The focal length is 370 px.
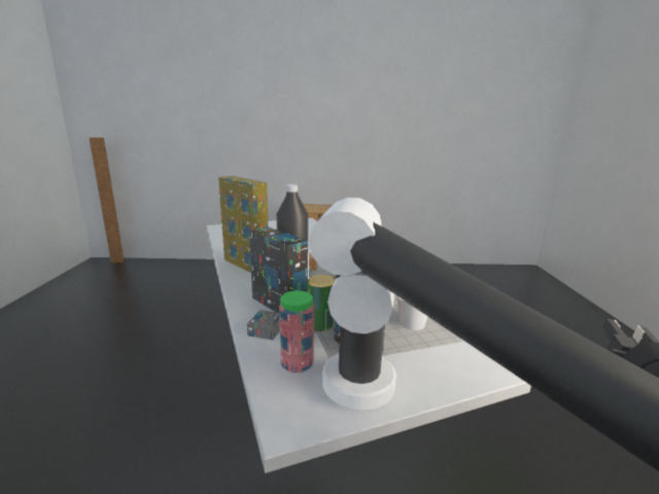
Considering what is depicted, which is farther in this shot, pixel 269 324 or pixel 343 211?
pixel 269 324

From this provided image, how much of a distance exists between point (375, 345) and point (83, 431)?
5.747 feet

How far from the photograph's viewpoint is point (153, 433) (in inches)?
66.79

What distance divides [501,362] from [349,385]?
292 millimetres

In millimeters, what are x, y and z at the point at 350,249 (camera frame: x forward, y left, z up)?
(559, -32, -4)

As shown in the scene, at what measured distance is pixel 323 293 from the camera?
841 mm

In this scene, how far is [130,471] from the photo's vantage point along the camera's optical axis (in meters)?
1.511

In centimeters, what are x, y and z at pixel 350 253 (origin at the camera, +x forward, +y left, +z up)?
(56.1, -3.2, -1.0)

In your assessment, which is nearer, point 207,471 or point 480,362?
point 480,362

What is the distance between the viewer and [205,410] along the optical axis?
184.2 cm

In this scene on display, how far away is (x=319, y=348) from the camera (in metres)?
0.812

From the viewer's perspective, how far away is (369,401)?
630 mm

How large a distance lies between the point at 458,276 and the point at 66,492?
1.766 metres

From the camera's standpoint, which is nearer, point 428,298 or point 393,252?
point 428,298

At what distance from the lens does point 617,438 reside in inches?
14.29

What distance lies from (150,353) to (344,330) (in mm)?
2059

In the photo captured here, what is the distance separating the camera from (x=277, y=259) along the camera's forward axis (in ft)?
2.957
